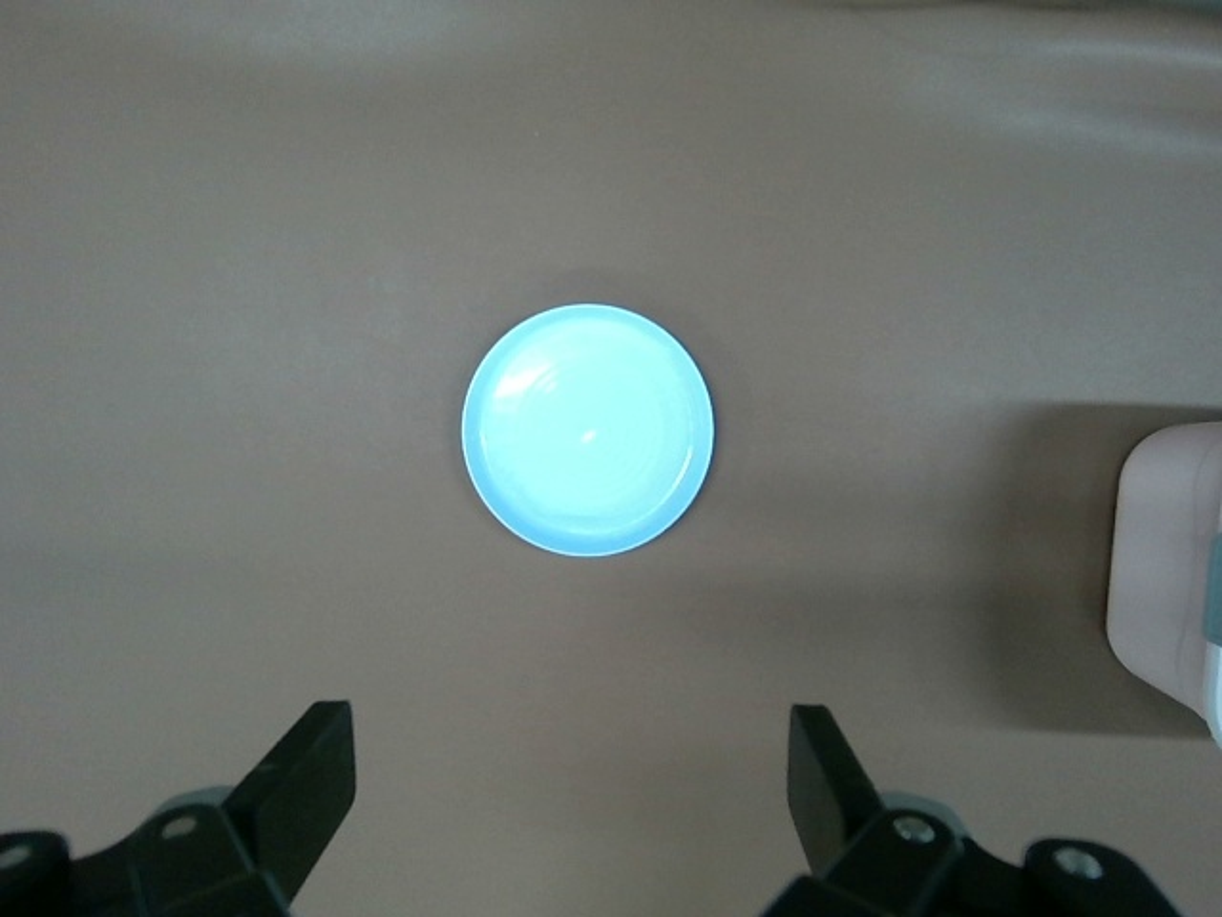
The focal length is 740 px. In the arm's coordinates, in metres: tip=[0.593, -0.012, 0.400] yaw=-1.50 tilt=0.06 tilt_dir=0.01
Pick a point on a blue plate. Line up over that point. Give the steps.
Blue plate: at (585, 430)
Where the gripper would land: (603, 534)
Error right in the image ≈ -0.012 m
Error up in the image ≈ 0.078 m
Image right, in the arm's axes = (cos(yaw), sin(yaw)) = (cos(-1.50), sin(-1.50)) = (0.071, -0.997)
Image up, in the arm's axes = (-sin(yaw), cos(yaw)) = (0.997, 0.071)
Move = error right × image right + error up × image up = -0.012 × (0.071, -0.997) + 0.078 × (0.997, 0.071) = (0.077, 0.018) m
New position = tip + move = (0.593, -0.012) + (0.077, 0.018) = (0.670, 0.006) m
Distance to move = √(0.077² + 0.018²) = 0.079 m
Lined up before moving (within 0.02 m)? 0.079 ≥ 0.02, so no
